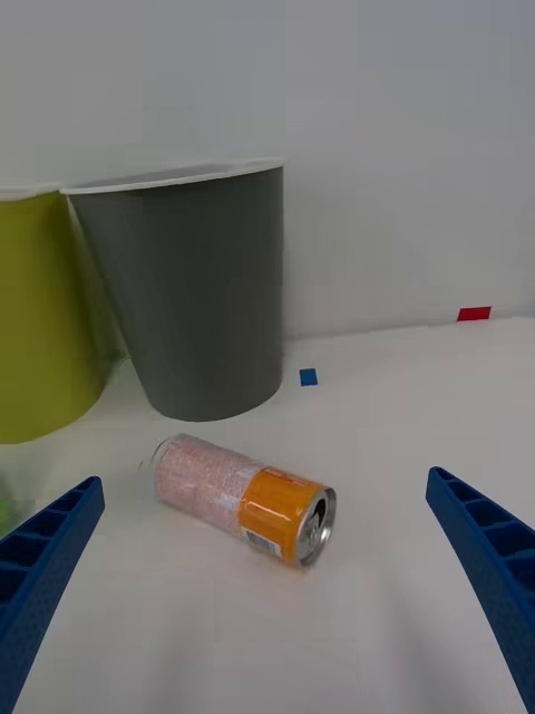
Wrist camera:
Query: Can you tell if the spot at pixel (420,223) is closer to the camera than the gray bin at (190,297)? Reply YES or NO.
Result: NO.
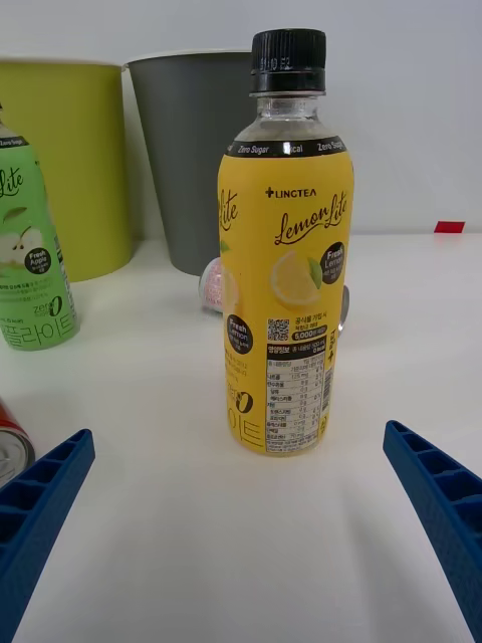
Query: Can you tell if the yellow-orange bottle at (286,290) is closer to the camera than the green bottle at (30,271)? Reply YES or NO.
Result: YES.
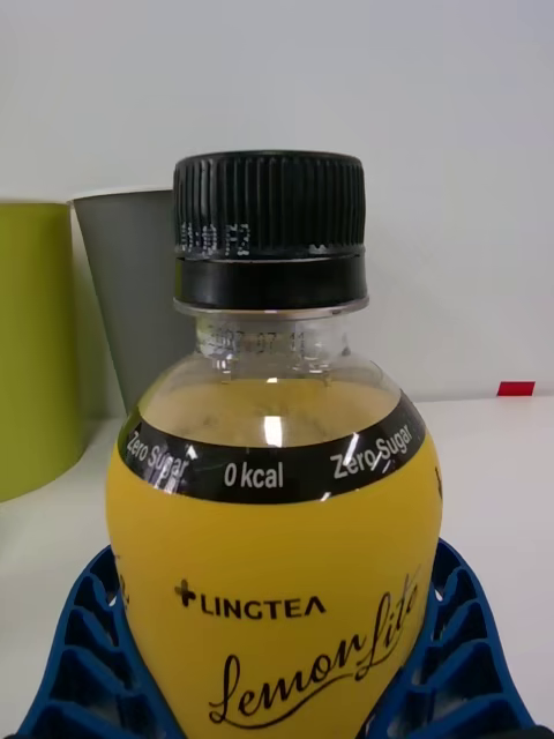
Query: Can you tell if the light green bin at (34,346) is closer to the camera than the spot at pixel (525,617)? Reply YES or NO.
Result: NO.
